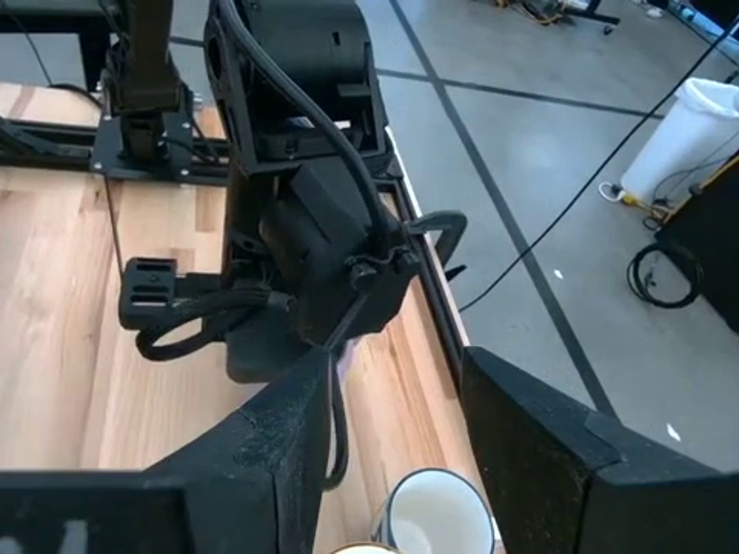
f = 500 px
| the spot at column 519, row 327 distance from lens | 186.6 cm. |
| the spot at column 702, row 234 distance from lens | 218.2 cm. |
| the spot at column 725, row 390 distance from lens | 192.7 cm. |
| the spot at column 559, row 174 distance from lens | 263.6 cm. |
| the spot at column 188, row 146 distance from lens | 67.6 cm. |
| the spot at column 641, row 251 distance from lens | 217.3 cm. |
